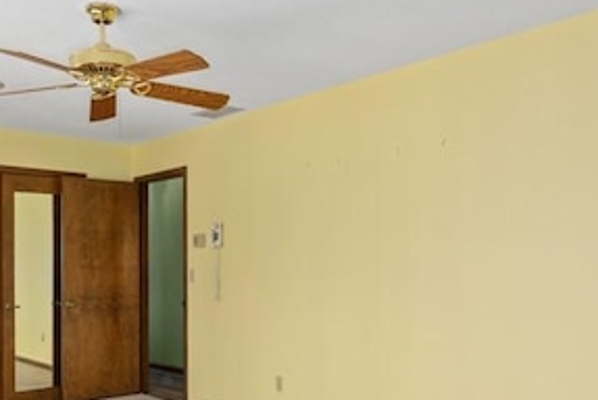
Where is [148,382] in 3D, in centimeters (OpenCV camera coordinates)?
(-146, 177, 646)

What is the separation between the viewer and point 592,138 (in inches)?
134

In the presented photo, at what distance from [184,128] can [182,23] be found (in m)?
2.59

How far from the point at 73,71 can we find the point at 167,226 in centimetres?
493

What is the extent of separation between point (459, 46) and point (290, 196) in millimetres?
1648

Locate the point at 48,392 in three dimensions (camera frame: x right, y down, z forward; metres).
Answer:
(-2.20, 1.70, 5.79)

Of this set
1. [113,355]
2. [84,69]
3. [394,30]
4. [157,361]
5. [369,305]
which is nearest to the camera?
[84,69]

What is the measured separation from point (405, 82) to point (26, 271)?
3733mm

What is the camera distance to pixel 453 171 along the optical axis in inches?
156

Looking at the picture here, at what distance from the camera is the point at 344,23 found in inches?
137

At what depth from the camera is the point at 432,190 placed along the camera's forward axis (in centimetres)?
406

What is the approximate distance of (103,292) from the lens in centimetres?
616

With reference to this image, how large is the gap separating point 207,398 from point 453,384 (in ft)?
8.07

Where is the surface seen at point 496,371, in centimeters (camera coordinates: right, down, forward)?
(105, 92, 367)

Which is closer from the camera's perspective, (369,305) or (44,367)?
(369,305)

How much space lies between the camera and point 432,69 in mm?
4111

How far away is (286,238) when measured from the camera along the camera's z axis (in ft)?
16.4

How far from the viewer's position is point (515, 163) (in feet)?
12.1

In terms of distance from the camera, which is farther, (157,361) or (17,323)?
(157,361)

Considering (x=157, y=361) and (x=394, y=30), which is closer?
(x=394, y=30)

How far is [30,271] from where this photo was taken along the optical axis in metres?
5.96

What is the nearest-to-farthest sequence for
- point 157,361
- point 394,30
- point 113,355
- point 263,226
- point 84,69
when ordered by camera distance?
1. point 84,69
2. point 394,30
3. point 263,226
4. point 113,355
5. point 157,361

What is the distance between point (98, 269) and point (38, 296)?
583 millimetres
